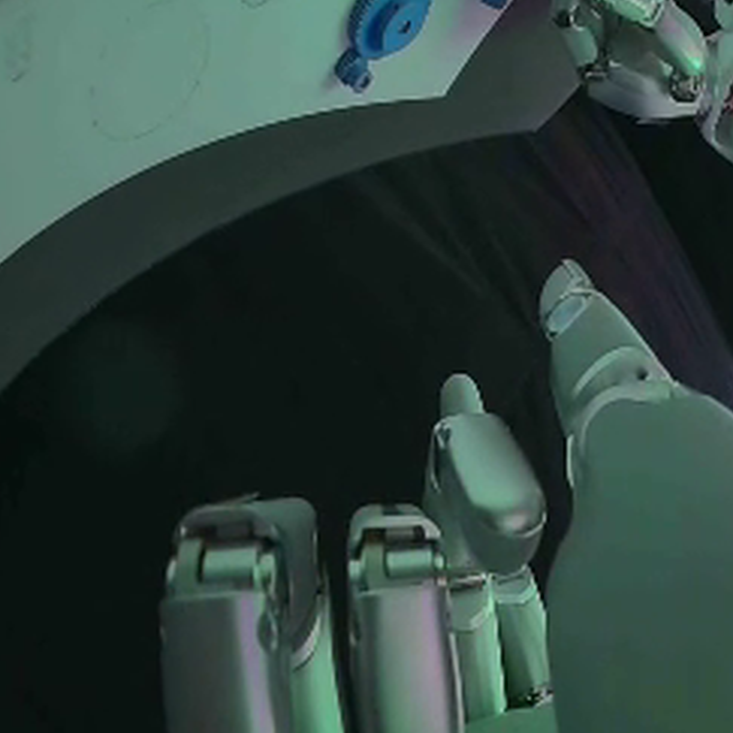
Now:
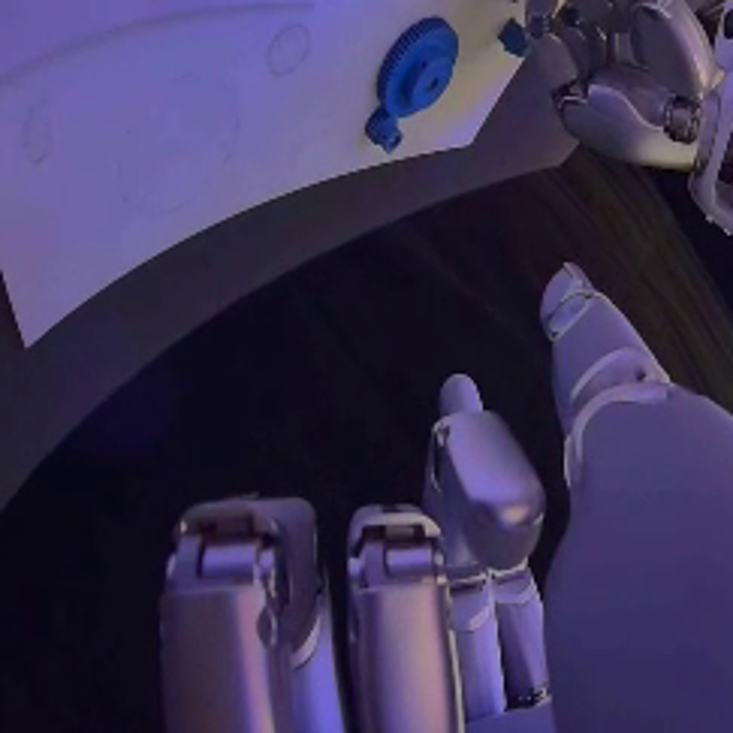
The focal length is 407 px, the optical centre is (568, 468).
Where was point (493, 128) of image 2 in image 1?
[467, 81]
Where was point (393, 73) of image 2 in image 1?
[365, 14]
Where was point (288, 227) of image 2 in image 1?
[254, 164]
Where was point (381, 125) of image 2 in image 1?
[351, 65]
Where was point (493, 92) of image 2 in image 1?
[468, 43]
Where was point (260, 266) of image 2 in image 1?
[225, 203]
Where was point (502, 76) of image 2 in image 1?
[478, 28]
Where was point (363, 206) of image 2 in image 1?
[332, 150]
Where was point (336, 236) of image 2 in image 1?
[303, 178]
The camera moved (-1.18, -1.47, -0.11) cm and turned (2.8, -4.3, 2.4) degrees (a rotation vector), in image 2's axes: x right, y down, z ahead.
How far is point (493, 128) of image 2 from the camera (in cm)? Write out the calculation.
Match in image 1: (467, 81)
Lens distortion: too large to triangulate
Depth ≈ 38.6 cm
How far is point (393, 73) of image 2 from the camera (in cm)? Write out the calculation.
Match in image 1: (365, 14)
Lens distortion: too large to triangulate
Depth ≈ 18.8 cm
